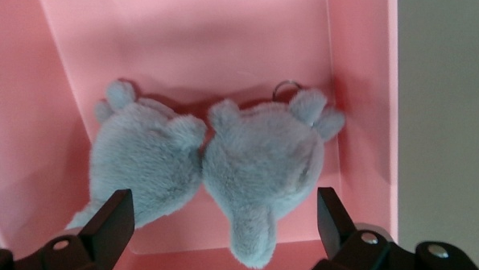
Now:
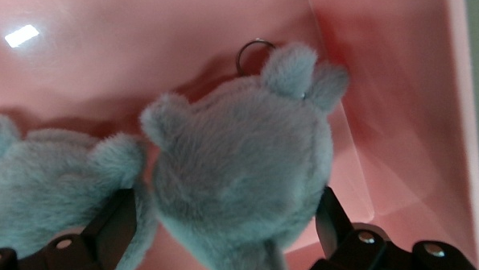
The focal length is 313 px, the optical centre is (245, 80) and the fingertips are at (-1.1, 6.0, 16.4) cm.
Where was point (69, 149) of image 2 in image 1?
[158, 116]
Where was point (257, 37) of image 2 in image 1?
[291, 78]
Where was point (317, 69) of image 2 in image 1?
[325, 110]
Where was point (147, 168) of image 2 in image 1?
[202, 143]
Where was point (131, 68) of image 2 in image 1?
[207, 75]
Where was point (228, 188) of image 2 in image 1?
[253, 165]
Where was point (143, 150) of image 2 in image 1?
[201, 131]
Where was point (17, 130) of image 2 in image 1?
[134, 94]
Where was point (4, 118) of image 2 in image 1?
[129, 85]
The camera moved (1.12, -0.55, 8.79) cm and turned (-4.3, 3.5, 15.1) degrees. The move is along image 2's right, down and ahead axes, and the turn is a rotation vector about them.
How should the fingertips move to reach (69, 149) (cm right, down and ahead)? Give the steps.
Match in image 1: (158, 116)
Lens distortion: small
Without the rotation = (158, 116) rotated by (4.3, -3.5, -15.1) degrees = (148, 117)
Shift in x = 148 - 69 = 79 px
Pixels from centre = 148 - 245 = -97 px
Depth = (focal length × move right - pixels from centre × move ahead) / shift = (313 × 1.12 - (-97) × 8.79) / 79 = (350.56 - (-852.63)) / 79 = 1203.19 / 79 = 15.2 cm
Right of the camera ≈ -8.7 cm
Down from the camera ≈ 3.4 cm
From the fingertips = (right, down, depth) - fingertips = (-8.7, 3.4, 15.2) - (-1.1, 6.0, 16.4) = (-7.6, -2.6, -1.2) cm
Would closing now pinch that exact spot? no
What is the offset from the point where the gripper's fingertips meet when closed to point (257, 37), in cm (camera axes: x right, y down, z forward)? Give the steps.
Match in image 1: (291, 78)
Lens distortion: small
Without the rotation = (291, 78) rotated by (4.3, -3.5, -15.1) degrees = (267, 45)
Shift in x = 267 - 257 = 10 px
Pixels from centre = 267 - 245 = 22 px
Depth = (focal length × move right - pixels from centre × move ahead) / shift = (313 × 1.12 - 22 × 8.79) / 10 = (350.56 - 193.38) / 10 = 157.18 / 10 = 15.7 cm
Right of the camera = (x - centre x) × depth / focal length = (257 - 245) × 15.7 / 313 = 0.6 cm
Down from the camera = (y - centre y) × depth / focal length = (37 - 80) × 15.7 / 313 = -2.2 cm
From the fingertips = (right, down, depth) - fingertips = (0.6, -2.2, 15.7) - (-1.1, 6.0, 16.4) = (1.7, -8.2, -0.7) cm
Would closing now pinch that exact spot? no
